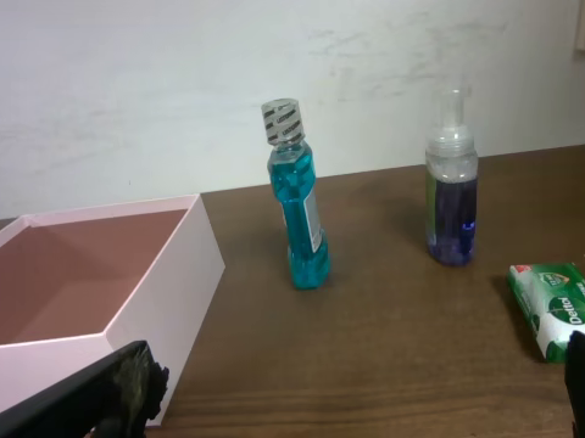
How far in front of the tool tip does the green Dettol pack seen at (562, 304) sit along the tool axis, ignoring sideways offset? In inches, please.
6.5 inches
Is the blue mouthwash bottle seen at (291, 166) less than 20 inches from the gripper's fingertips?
yes
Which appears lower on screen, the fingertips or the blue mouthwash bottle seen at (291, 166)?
the fingertips
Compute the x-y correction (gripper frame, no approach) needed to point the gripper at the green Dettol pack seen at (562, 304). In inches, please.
right 6.3 inches / down 4.2 inches
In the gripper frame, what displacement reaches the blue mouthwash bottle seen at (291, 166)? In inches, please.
left 1.8 inches / down 1.0 inches / forward 9.6 inches
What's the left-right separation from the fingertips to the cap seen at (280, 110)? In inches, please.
left 2.1 inches
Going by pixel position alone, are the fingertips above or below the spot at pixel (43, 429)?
above
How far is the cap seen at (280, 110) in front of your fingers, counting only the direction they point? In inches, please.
10.1 inches
